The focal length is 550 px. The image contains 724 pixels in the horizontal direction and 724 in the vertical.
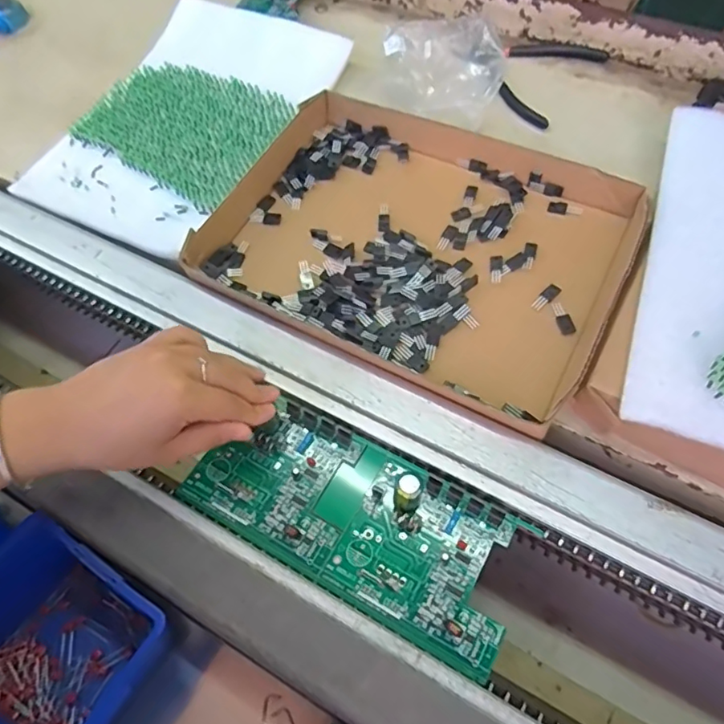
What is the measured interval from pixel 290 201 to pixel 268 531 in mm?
295

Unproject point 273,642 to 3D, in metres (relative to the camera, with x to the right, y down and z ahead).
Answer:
(-0.050, 0.157, 0.305)

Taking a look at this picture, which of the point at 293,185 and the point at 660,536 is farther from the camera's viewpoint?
the point at 293,185

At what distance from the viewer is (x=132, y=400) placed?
30.2cm

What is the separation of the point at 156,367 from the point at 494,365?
0.235 metres

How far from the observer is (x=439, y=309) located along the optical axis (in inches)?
16.73

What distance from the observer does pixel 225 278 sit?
0.457m

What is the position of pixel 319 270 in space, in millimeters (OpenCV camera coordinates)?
(-36, -75, 453)

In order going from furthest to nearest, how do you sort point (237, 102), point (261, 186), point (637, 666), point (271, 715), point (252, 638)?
point (237, 102) → point (261, 186) → point (637, 666) → point (271, 715) → point (252, 638)

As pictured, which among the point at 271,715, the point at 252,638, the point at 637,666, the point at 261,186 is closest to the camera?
the point at 252,638

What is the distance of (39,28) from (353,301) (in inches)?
23.60

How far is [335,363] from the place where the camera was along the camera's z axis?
40.3 centimetres

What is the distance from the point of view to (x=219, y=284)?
452 mm

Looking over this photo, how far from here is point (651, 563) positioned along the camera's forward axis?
12.76 inches

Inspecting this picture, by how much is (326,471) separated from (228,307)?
0.522ft

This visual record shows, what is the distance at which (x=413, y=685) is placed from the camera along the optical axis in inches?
11.55

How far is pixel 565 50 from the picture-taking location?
57.2 centimetres

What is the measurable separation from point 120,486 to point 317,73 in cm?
45.9

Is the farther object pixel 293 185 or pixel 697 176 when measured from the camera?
pixel 293 185

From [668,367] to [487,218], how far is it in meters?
0.187

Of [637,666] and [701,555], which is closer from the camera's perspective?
[701,555]

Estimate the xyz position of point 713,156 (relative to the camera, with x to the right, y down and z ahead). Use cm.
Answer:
(27.8, -16.3, 43.3)

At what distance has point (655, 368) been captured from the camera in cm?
36.2
